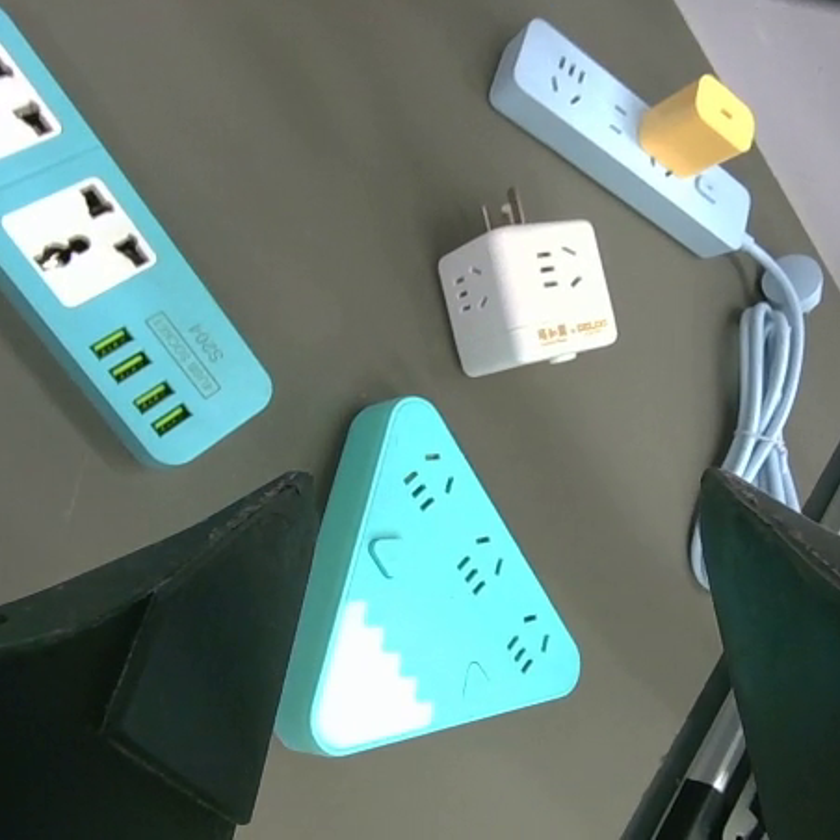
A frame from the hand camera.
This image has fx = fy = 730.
Hooking the pale blue strip and towing it leftward across the picture would take it which way, away from the centre or toward the centre?
[1] away from the centre
[2] toward the centre
-> [2] toward the centre
Which vertical edge of the picture, left or right, is nearest to the yellow plug?
[1] right
[2] left
-> [1] right
To tow the pale blue strip further from the centre of the photo, which side of it should the rope be tied to, left or right?
[1] right
[2] left
-> [1] right
Moving sideways, through which edge could the yellow plug leave the frame after the shorter trip: right or left?
[1] right
[2] left
-> [1] right
